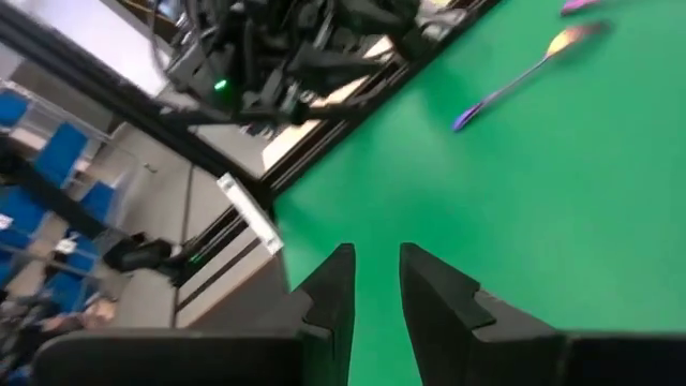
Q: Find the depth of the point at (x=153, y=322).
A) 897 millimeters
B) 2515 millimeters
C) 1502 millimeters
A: B) 2515 millimeters
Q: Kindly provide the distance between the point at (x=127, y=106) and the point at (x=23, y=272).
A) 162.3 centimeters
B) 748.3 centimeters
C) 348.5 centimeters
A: C) 348.5 centimeters
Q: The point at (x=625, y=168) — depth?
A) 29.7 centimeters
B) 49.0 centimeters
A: A) 29.7 centimeters
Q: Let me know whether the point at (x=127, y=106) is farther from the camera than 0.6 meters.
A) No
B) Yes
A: A) No
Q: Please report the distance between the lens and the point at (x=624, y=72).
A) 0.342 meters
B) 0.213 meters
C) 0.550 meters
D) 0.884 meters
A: A) 0.342 meters
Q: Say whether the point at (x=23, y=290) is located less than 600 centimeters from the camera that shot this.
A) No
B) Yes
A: B) Yes
